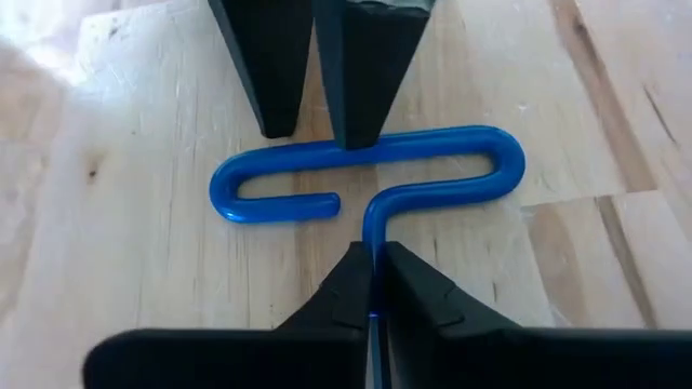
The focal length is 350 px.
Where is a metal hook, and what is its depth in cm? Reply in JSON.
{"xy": [471, 139], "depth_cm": 10.5}
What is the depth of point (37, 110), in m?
0.13
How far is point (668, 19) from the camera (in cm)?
11.3
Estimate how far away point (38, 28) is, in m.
0.15
